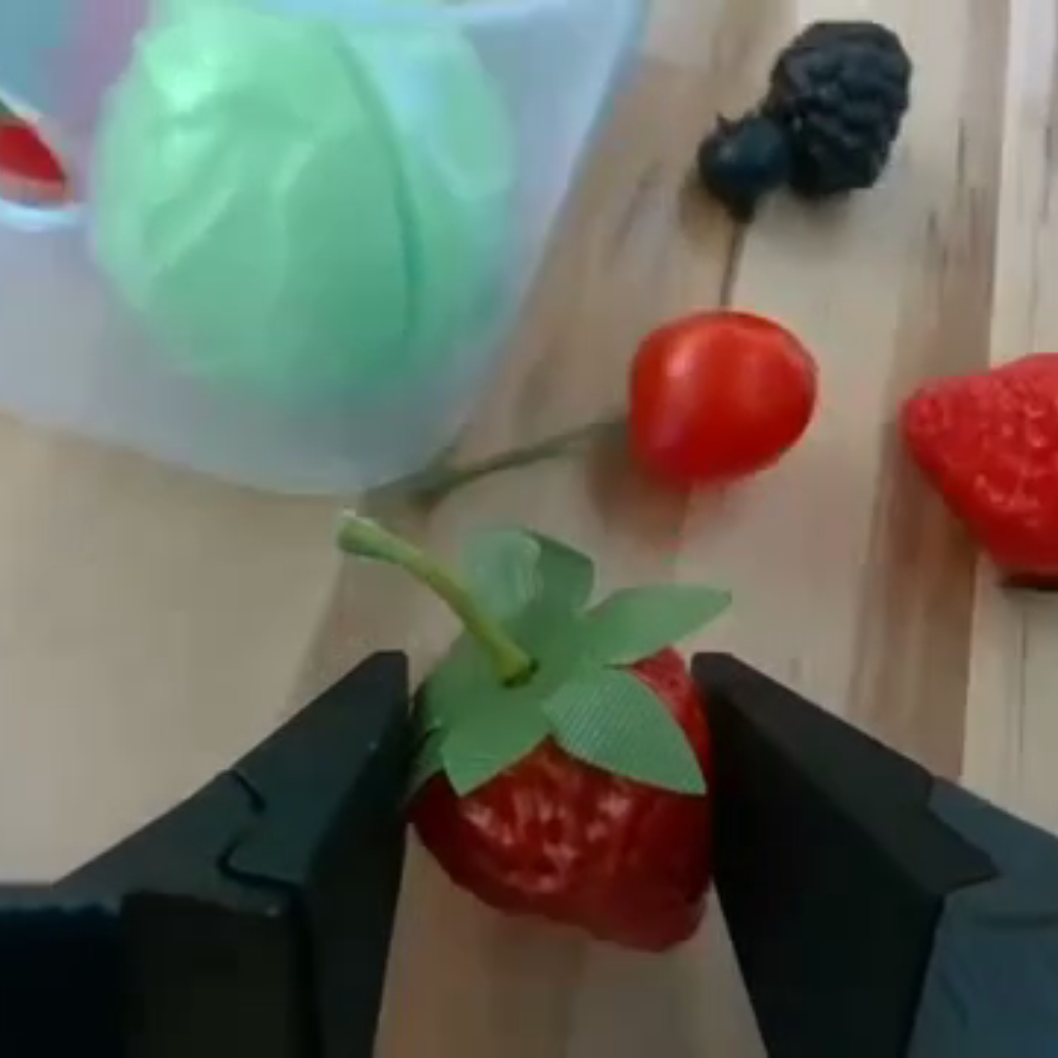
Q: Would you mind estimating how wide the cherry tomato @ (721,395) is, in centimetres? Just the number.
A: 2.4
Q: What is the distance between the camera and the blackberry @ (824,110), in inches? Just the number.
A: 6.0
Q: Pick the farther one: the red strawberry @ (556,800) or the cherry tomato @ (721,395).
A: cherry tomato
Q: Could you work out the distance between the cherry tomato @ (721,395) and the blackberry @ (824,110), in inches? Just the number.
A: 2.6
